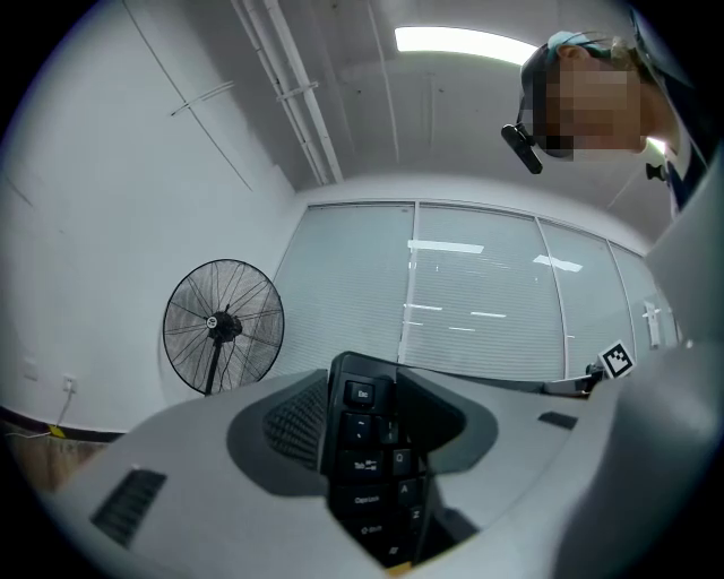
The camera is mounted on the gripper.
- which is nearer, the surface at [308, 243] or the surface at [430, 284]
= surface at [430, 284]
- When you look at this photo, can you tell me which of the two, the surface at [507, 335] or the surface at [482, 150], is positioned farther away from the camera that took it?
= surface at [482, 150]
- Distance of the surface at [369, 138] from camera < 350 centimetres?
= yes
